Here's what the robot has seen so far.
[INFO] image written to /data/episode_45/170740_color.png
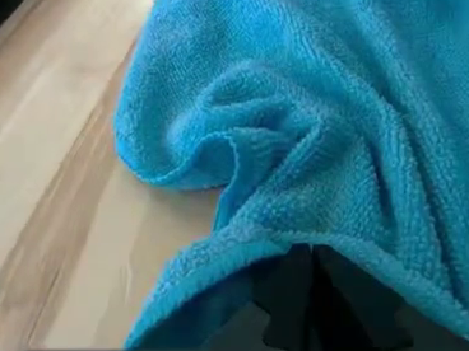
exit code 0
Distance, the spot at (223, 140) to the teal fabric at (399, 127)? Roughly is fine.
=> 2 inches
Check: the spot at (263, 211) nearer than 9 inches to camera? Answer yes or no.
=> yes
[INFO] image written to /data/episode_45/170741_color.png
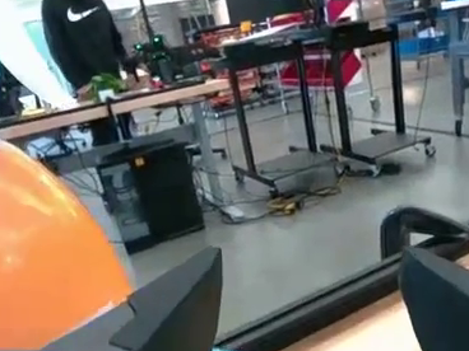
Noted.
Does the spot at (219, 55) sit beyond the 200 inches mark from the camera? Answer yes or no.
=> no
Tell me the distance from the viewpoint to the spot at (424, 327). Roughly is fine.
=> 3 inches
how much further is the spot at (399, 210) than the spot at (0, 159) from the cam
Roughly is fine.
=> 9 inches
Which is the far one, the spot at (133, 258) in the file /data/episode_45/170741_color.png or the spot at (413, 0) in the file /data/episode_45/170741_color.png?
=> the spot at (413, 0) in the file /data/episode_45/170741_color.png
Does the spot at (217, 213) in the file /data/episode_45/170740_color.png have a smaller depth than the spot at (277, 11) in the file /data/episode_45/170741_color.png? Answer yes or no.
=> yes
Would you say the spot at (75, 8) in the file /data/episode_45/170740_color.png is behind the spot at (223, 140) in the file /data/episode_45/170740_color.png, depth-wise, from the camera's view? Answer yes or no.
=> yes
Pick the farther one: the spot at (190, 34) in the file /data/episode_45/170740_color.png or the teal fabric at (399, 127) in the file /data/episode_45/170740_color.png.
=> the spot at (190, 34) in the file /data/episode_45/170740_color.png
